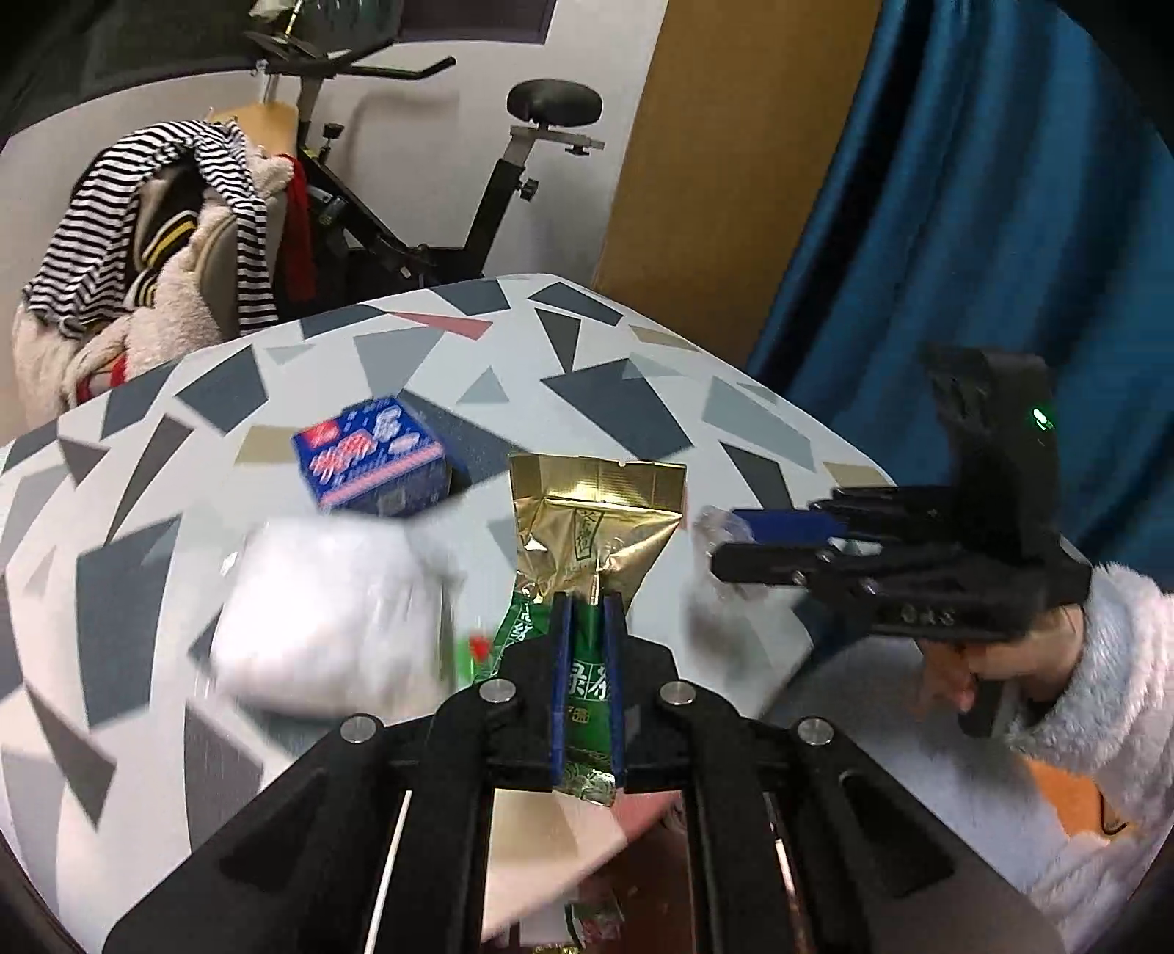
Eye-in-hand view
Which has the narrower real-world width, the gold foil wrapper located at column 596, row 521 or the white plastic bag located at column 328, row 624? The gold foil wrapper
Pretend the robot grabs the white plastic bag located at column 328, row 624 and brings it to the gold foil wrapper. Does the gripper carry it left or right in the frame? Right
